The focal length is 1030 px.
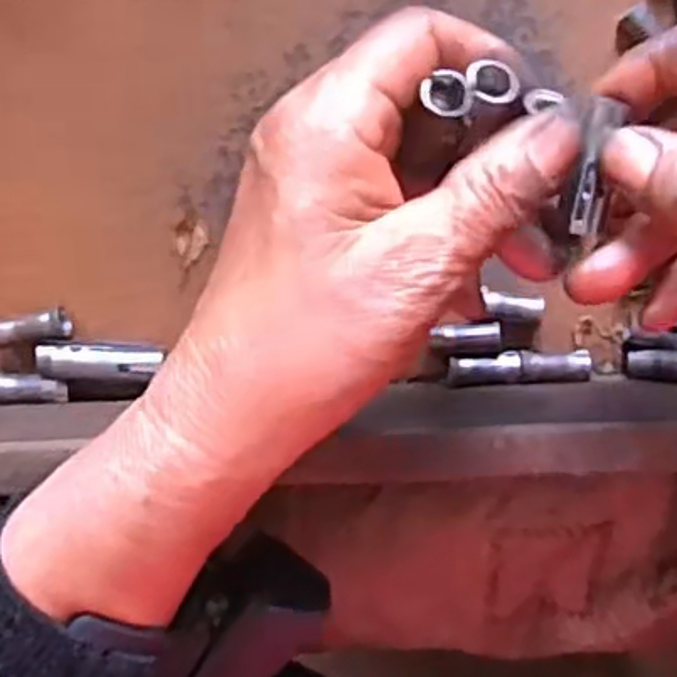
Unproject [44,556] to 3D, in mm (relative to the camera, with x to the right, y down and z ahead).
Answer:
(-72, 54, 266)

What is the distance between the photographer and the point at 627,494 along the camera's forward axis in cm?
36.6

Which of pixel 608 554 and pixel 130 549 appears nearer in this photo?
pixel 130 549

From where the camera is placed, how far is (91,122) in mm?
348

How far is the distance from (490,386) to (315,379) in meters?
0.124

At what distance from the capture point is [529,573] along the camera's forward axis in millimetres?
377

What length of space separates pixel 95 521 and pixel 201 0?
0.576 feet

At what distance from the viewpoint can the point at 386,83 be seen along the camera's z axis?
248mm

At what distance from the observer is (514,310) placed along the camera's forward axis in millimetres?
353

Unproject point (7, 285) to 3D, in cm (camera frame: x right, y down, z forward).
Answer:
(-11.3, -1.9, 36.4)

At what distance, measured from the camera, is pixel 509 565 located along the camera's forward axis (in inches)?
14.73

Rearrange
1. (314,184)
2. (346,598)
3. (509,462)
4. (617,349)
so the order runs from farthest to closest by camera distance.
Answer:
(346,598) > (617,349) > (509,462) > (314,184)

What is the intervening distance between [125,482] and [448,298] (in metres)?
0.090

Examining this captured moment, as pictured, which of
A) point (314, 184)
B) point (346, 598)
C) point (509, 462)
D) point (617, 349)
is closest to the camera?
point (314, 184)

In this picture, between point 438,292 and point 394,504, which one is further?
point 394,504

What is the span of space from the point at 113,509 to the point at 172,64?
0.157 m

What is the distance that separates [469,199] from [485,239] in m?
0.011

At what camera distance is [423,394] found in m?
0.350

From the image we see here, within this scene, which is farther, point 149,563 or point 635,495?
point 635,495

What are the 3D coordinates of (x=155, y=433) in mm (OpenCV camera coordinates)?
(-44, 23, 258)

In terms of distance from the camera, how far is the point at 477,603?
1.265 feet

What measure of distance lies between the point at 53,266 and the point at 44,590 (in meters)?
0.129

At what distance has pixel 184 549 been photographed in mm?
269
